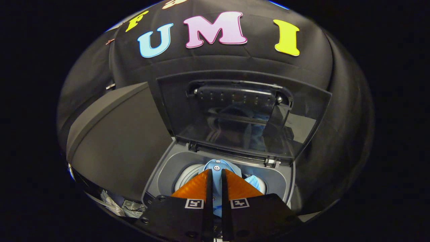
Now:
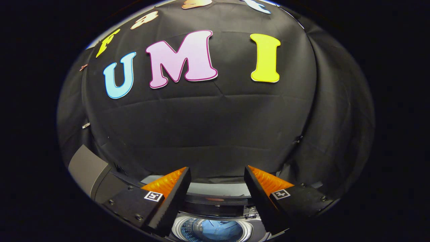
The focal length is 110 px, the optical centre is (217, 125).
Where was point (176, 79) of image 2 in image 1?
[211, 41]
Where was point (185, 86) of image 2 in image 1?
[218, 47]
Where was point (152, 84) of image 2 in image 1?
[188, 44]
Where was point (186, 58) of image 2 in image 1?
[220, 28]
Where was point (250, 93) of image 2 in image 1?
[274, 59]
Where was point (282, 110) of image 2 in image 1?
[300, 80]
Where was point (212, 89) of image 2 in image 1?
[241, 51]
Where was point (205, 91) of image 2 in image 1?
[235, 52]
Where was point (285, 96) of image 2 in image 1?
[303, 69]
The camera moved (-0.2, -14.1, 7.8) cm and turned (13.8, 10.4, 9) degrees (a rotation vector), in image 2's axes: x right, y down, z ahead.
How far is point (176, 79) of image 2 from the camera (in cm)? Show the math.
Match in image 1: (211, 41)
Lens distortion: too large to triangulate
Depth ≈ 42.3 cm
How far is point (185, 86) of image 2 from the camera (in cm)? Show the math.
Match in image 1: (218, 47)
Lens distortion: too large to triangulate
Depth ≈ 44.2 cm
